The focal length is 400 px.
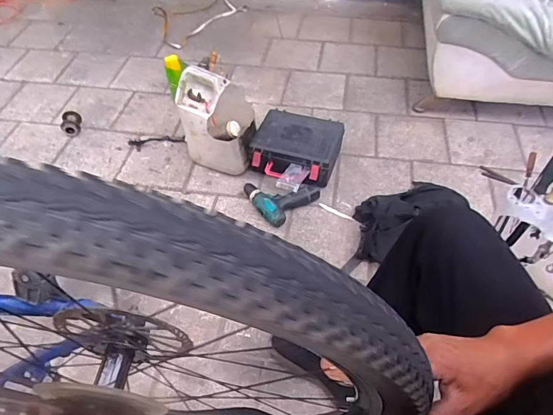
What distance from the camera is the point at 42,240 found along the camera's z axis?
176 mm

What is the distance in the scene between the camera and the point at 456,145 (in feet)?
4.621

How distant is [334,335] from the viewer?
0.225 metres

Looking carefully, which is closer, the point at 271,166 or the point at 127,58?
the point at 271,166

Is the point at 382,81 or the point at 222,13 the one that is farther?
the point at 222,13

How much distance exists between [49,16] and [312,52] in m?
1.325

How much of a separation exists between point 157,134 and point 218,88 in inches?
16.18

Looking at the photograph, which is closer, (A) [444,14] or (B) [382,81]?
(A) [444,14]

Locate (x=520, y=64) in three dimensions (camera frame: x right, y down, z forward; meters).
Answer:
(0.768, -0.451, 1.256)

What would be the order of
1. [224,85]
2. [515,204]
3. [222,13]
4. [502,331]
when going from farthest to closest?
[222,13], [224,85], [515,204], [502,331]

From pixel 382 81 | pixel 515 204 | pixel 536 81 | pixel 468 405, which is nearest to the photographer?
pixel 468 405

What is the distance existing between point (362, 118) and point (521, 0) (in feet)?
1.953

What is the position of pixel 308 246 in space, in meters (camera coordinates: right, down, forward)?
(0.095, 0.116, 1.179)

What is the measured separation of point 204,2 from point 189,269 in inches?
84.20

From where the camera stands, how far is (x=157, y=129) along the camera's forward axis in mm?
1506

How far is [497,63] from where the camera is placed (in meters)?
1.272

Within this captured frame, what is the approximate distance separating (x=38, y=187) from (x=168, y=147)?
4.295 feet

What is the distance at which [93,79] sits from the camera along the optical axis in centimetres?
170.4

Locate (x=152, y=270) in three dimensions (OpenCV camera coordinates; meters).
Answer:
(-0.057, 0.029, 0.185)

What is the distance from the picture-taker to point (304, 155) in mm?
1240

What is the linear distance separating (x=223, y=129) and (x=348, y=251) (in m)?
0.585

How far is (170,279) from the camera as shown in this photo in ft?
0.616

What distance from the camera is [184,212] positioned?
0.663 feet
